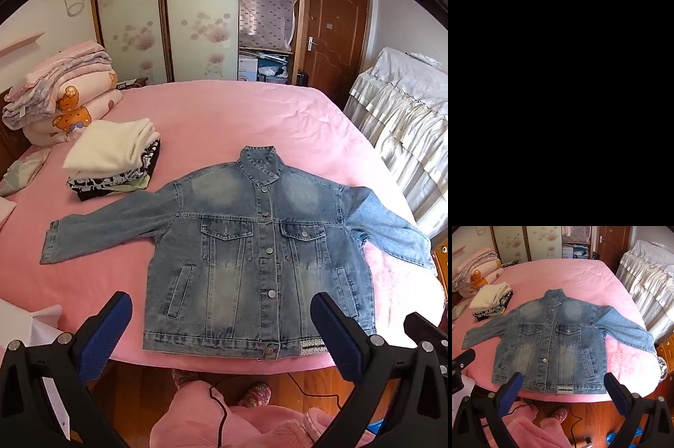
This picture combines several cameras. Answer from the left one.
Quick one: depth of pixel (165,352)?
A: 24.5 cm
B: 35.6 cm
C: 16.8 cm
Answer:
B
Seen from the camera, which is farther off, the bed at pixel (220,114) or pixel (174,233)?
A: the bed at pixel (220,114)
B: pixel (174,233)
Answer:
A
How far away from the viewer does pixel (171,93) sit?
A: 122.8 cm
B: 183.9 cm
Answer:
A
Estimate depth: pixel (313,273).
A: 45.9 cm
B: 168.8 cm
C: 88.0 cm
Answer:
A
Tell me which of pixel (294,139) and pixel (104,239) is more distant from the lens.
A: pixel (104,239)
B: pixel (294,139)
Answer:
B
How much distance separates the camera from pixel (372,117)?
A: 123.8 cm
B: 68.1 cm
Answer:
A
